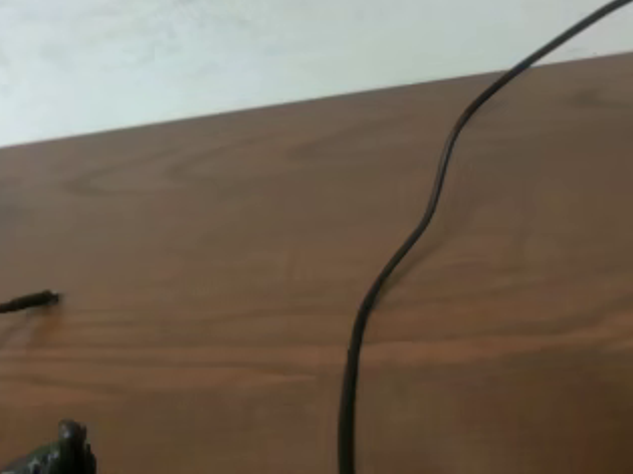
[request] Find out if the spot at (483, 203) is farther than 600 millimetres from the camera
[reply] No.
[request] Can you estimate how far the spot at (384, 137) is from the spot at (274, 322)? Roughly is fine. Say it as you would aloud.
[reply] Two hundred fourteen millimetres.
[request] Between the spot at (400, 324) and the spot at (342, 426), what's closest to the camera?
[reply] The spot at (342, 426).
[request] Pick the nearer of the spot at (384, 137) and the spot at (272, 290).
[reply] The spot at (272, 290).
[request] What is the distance between the camera and the spot at (131, 143)? Roughly is fine. Say it as you would aloud.
[reply] Six hundred twenty-four millimetres.
[request] If I'm looking through this camera, how far away is the spot at (274, 322)? Roughly is fine. Say it as you would aloud.
[reply] Three hundred sixty-four millimetres.
[request] What is the Euclidean distance between the spot at (400, 324) and the spot at (483, 203)? Roughly is fine. Say it as you would aloud.
[reply] One hundred sixteen millimetres.
